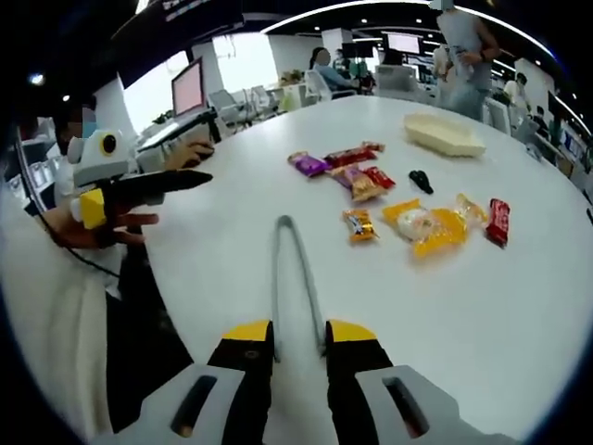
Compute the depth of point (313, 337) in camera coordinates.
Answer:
That's 12.3 cm.
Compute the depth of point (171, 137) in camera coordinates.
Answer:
That's 51.9 cm.
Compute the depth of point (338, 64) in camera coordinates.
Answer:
That's 283.4 cm.
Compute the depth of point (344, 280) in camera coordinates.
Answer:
That's 15.2 cm.
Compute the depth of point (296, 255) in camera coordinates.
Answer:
That's 17.9 cm.
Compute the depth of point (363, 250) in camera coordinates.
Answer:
That's 16.9 cm.
